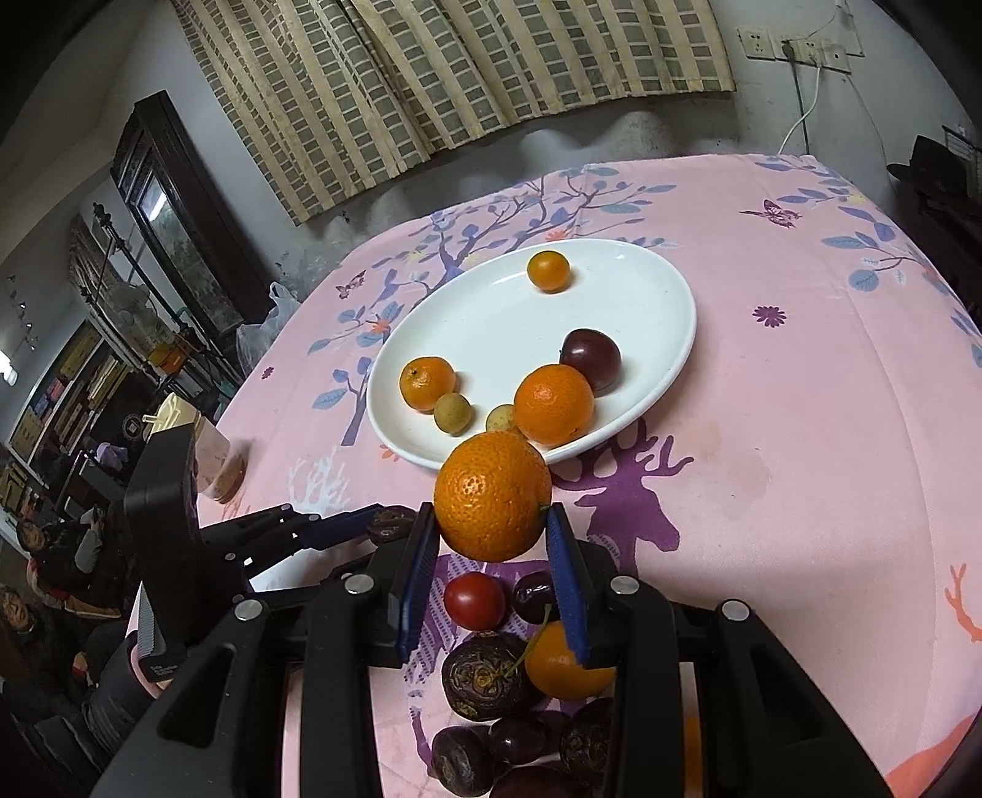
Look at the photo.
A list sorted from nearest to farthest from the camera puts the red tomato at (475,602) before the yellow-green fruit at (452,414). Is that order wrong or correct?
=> Correct.
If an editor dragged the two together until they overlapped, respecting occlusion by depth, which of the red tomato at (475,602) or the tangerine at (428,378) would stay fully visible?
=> The red tomato.
